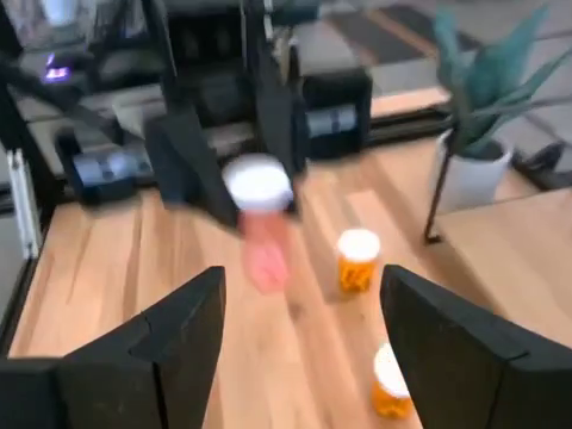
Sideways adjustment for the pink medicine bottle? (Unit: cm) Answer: Approximately 1.7 cm to the left.
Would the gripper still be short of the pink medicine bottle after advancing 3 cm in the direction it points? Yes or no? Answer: Yes
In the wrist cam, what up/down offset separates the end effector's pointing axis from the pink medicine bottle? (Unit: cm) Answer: Jog 1.2 cm up.
